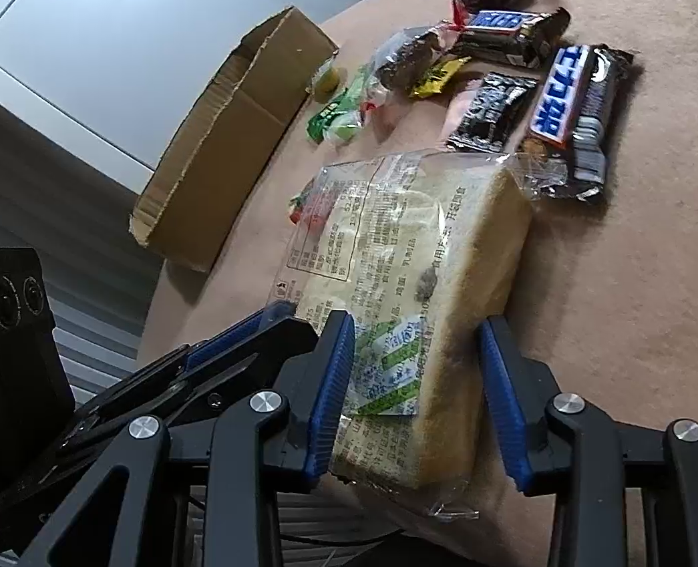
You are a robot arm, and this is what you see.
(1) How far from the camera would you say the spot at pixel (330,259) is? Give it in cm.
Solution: Approx. 14.4 cm.
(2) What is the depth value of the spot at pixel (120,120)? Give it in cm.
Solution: Approx. 45.0 cm.
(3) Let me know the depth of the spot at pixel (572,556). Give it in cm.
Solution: Approx. 4.3 cm.
